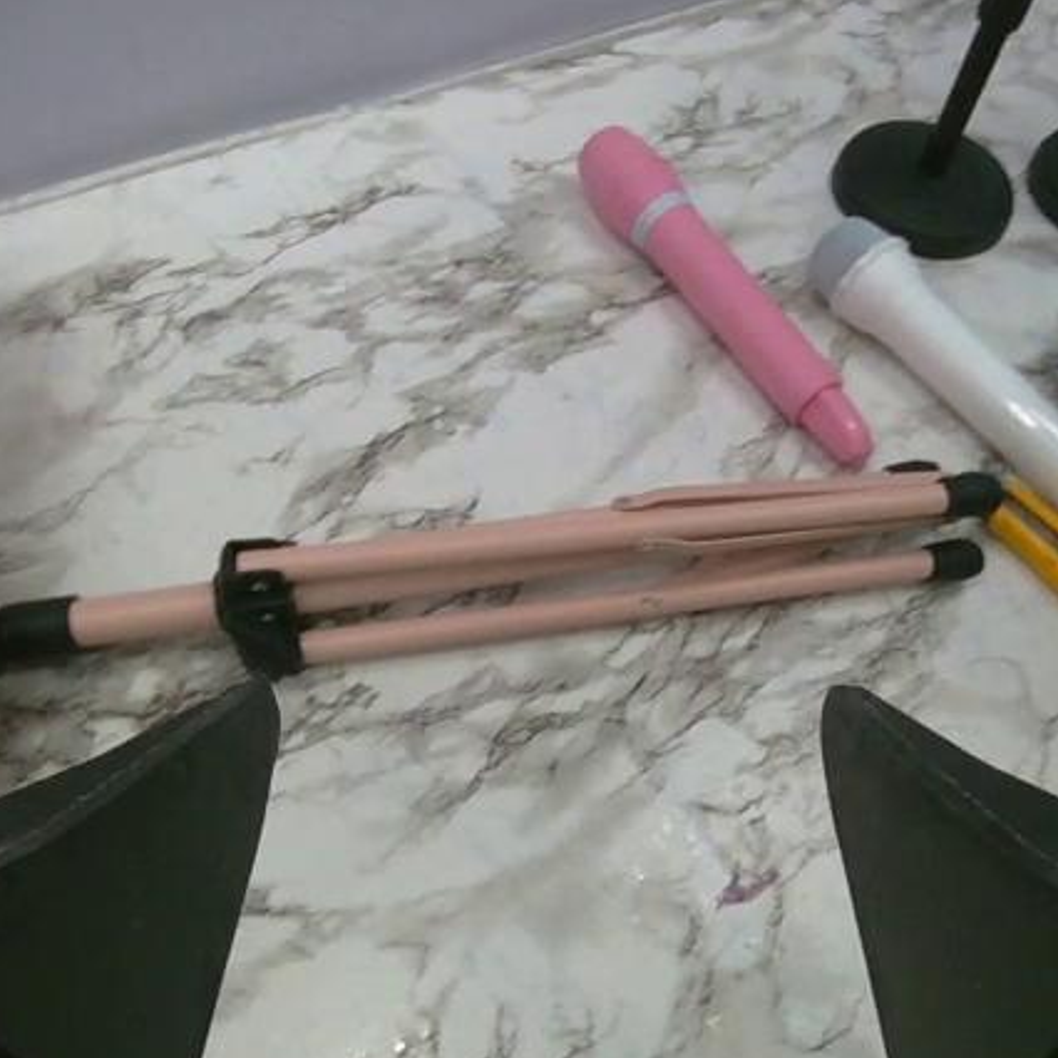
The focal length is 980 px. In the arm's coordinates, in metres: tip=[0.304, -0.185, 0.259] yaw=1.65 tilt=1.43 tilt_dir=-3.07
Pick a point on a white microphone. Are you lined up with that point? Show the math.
White microphone: at (868, 279)
Where the gripper would land if lowered straight down: (524, 983)
Offset right in the picture ≈ 0.162 m
Offset up in the picture ≈ 0.332 m
Picture right, in the arm's axes = (cos(yaw), sin(yaw)) = (cos(1.65), sin(1.65)) = (-0.079, 0.997)
Picture up, in the arm's axes = (-sin(yaw), cos(yaw)) = (-0.997, -0.079)
Move = offset right × picture right + offset up × picture up = 0.162 × (-0.079, 0.997) + 0.332 × (-0.997, -0.079) = (-0.344, 0.135) m
Goal = tip + move = (0.304, -0.185) + (-0.344, 0.135) = (-0.040, -0.050) m
Distance to move = √((-0.344)² + 0.135²) = 0.370 m
Lined up (within 0.02 m)? 0.370 ≥ 0.02, so no
